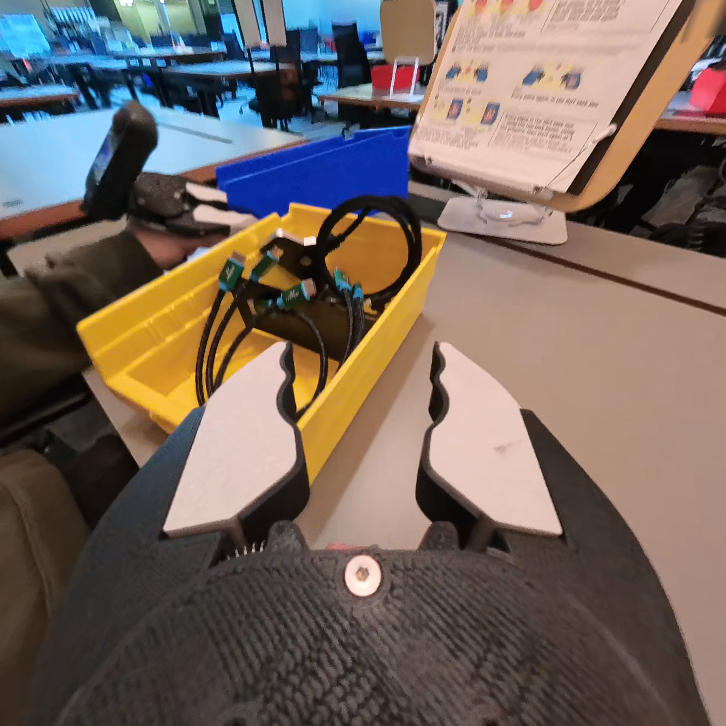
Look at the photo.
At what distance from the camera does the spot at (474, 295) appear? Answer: 43.0 cm
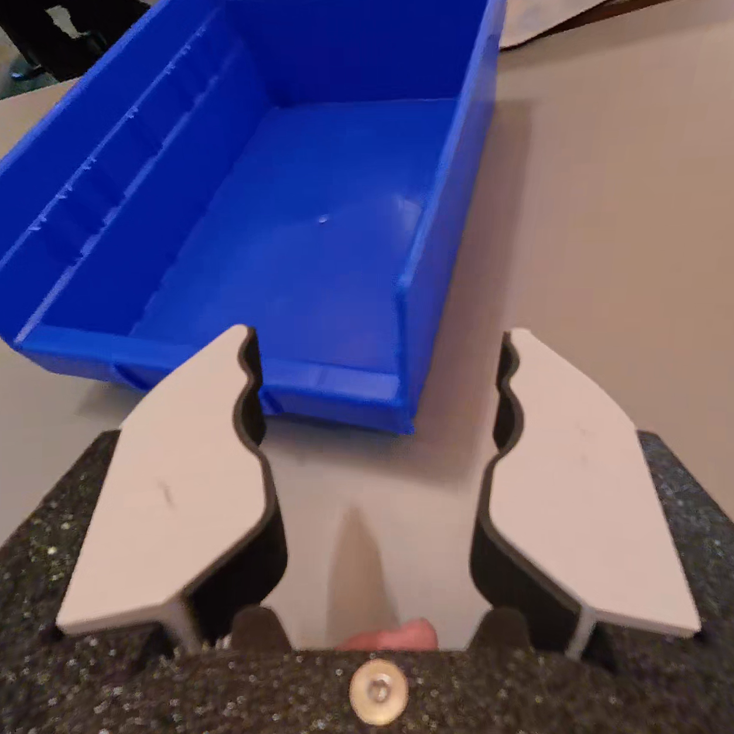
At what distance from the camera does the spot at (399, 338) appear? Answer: 15.8 cm
